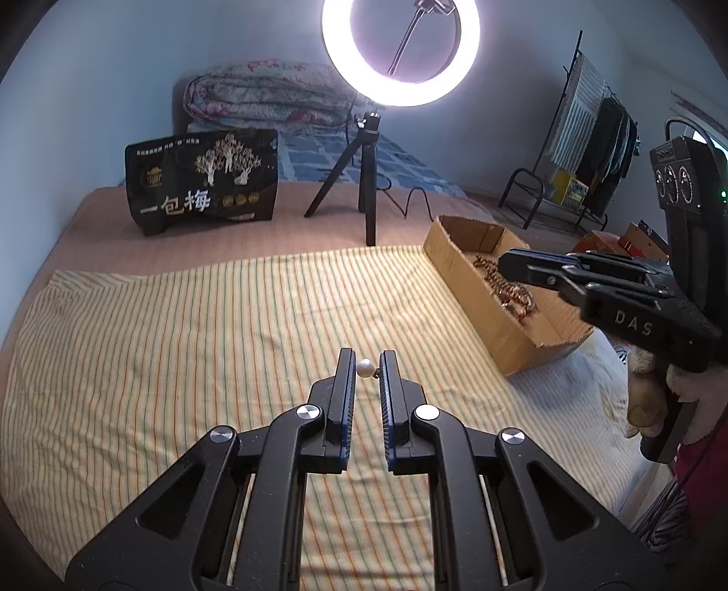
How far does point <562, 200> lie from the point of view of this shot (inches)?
Approx. 68.5 inches.

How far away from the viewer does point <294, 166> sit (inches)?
Approx. 26.4 inches.

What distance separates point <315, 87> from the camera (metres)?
Approx. 0.855 metres.

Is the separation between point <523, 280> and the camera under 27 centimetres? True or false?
True.

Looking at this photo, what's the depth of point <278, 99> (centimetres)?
Approx. 86.6 centimetres.

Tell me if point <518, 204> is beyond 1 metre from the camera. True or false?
True.

